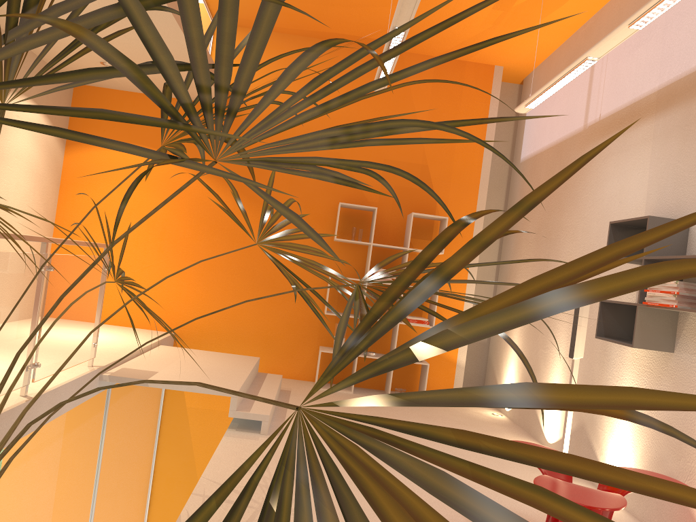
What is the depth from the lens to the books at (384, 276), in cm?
658.3
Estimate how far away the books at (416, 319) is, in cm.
653.9
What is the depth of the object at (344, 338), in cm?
656.0
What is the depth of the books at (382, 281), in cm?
657.9
